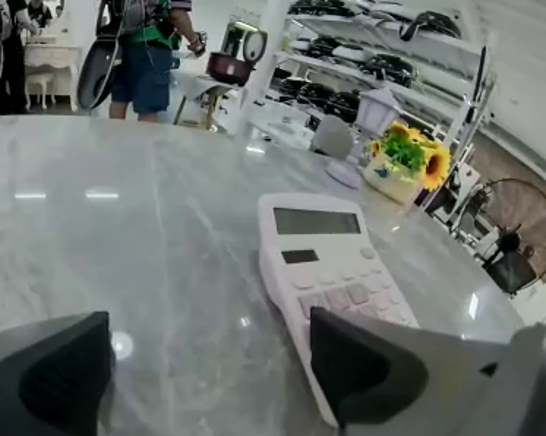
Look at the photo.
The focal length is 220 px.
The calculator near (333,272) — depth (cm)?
Roughly 15.7 cm.
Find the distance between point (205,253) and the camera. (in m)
Roughly 0.153 m.
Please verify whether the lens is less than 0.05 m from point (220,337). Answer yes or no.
No.
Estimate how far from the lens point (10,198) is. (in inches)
Roughly 3.7 in.
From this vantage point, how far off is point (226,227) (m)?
Roughly 0.185 m.
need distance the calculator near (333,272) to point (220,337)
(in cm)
Roughly 8.7 cm.
